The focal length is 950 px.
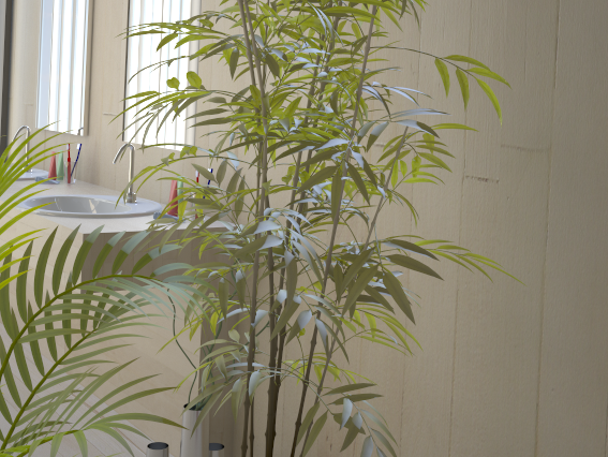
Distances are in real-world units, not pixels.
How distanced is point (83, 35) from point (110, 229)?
1.58m

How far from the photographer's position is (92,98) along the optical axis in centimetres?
416

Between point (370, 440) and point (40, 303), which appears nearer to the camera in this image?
point (40, 303)

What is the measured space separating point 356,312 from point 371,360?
0.49m

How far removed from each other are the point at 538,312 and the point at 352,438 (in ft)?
1.80

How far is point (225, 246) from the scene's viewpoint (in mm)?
1934

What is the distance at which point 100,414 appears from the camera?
142 centimetres

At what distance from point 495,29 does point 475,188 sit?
37 centimetres

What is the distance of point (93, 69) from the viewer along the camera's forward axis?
4.14 metres

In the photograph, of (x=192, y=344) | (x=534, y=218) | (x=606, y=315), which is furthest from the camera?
(x=192, y=344)

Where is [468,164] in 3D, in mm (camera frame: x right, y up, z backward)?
(383, 148, -2202)

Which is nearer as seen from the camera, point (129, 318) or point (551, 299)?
point (129, 318)

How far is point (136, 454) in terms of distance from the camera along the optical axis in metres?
3.26

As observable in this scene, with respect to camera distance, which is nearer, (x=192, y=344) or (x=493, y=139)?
(x=493, y=139)

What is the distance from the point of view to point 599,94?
187 centimetres

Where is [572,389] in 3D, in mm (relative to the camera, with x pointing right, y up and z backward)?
(550, -328, -1983)

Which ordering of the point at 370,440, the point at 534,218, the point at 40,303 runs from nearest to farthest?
1. the point at 40,303
2. the point at 370,440
3. the point at 534,218

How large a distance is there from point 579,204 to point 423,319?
58 centimetres

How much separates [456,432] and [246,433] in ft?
2.05

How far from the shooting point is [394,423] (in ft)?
8.14

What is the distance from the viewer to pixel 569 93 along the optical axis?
1935 mm

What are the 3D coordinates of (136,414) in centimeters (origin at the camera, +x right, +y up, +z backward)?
(-23, -26, -138)

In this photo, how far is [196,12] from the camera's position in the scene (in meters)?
3.33
